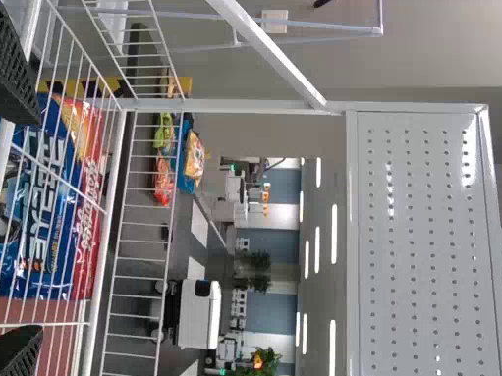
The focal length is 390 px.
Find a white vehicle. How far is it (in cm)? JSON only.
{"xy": [194, 299], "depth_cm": 405.0}
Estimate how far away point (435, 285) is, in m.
0.48
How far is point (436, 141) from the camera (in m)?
0.53
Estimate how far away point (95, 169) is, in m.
0.55
